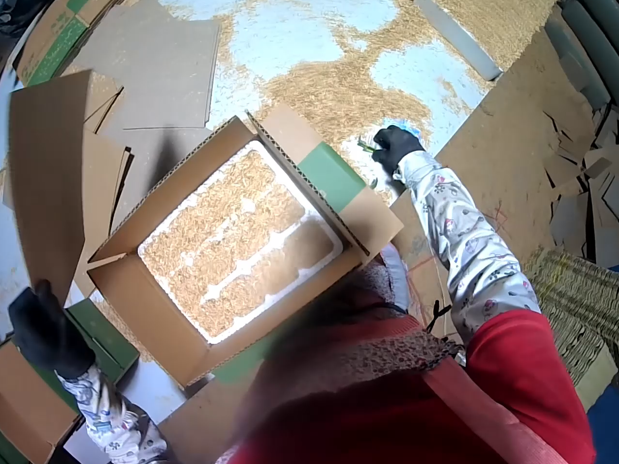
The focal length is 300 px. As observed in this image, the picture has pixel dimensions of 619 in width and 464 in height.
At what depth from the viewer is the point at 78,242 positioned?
1.007ft

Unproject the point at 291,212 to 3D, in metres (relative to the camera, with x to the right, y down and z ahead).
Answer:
(-0.022, -0.024, 0.374)

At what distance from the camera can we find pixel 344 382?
8.61 inches

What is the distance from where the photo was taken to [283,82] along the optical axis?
1.677 ft

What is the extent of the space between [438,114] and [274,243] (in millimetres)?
418

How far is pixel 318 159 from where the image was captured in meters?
0.452

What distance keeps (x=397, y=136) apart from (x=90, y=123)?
2.054ft

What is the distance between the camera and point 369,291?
0.516 m

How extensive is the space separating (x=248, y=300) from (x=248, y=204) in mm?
128

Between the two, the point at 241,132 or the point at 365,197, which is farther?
the point at 365,197

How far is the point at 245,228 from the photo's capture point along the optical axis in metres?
0.378

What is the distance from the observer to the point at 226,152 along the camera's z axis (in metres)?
0.366

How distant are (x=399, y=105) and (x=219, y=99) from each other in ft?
1.138

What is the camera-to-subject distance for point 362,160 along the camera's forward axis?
0.535 m

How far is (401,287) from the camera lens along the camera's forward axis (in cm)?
54.2

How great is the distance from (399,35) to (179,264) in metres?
0.592

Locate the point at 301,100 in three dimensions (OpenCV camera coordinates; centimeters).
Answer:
(-1.4, -23.6, 50.2)

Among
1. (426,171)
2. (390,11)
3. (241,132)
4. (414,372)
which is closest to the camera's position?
(414,372)

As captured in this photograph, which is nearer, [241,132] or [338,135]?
[241,132]

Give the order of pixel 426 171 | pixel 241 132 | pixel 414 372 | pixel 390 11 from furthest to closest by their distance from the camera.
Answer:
1. pixel 390 11
2. pixel 426 171
3. pixel 241 132
4. pixel 414 372

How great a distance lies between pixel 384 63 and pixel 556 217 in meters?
1.517

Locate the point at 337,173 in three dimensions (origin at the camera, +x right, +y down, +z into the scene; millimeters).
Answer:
(43, -89, 451)

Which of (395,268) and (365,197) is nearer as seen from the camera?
(365,197)
